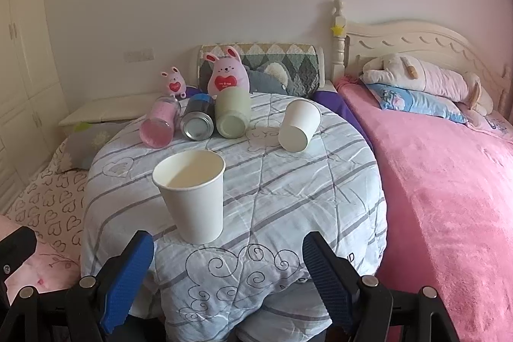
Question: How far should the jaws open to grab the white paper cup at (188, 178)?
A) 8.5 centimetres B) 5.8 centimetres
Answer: B) 5.8 centimetres

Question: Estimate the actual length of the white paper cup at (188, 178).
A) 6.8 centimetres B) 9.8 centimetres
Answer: B) 9.8 centimetres

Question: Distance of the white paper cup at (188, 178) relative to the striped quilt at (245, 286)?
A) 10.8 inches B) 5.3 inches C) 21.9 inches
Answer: B) 5.3 inches

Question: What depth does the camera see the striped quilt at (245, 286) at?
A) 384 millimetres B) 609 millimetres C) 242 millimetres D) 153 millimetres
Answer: C) 242 millimetres

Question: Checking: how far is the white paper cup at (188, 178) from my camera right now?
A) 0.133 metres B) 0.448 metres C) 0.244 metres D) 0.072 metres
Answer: C) 0.244 metres

